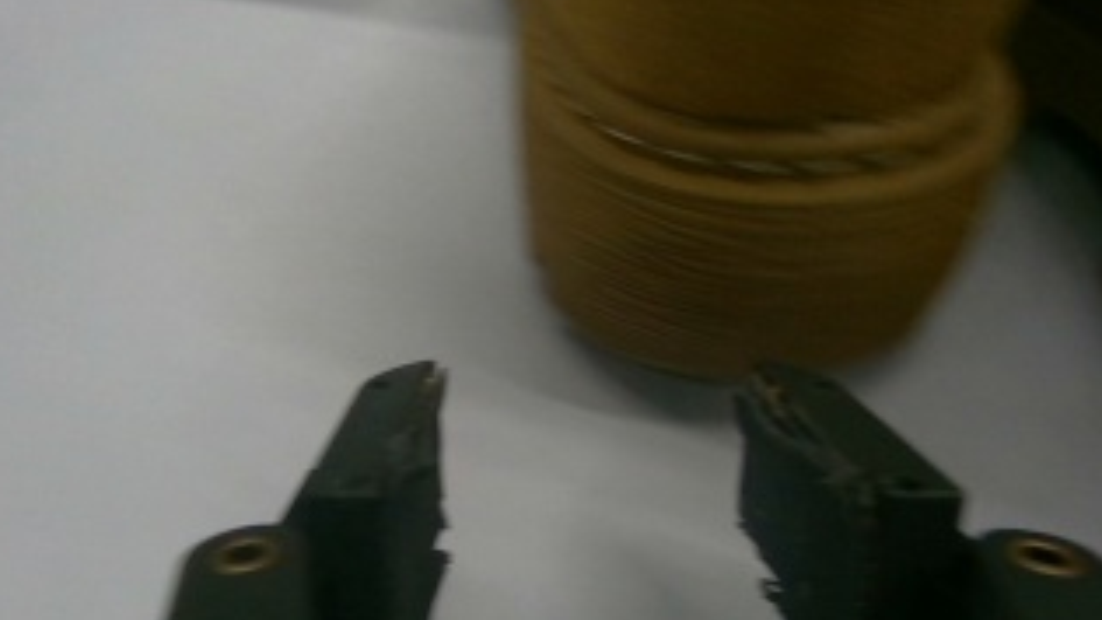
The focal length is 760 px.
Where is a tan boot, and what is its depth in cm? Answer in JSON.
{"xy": [771, 96], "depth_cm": 10.7}
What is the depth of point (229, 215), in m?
0.18
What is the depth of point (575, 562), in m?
0.13
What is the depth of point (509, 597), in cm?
12.7
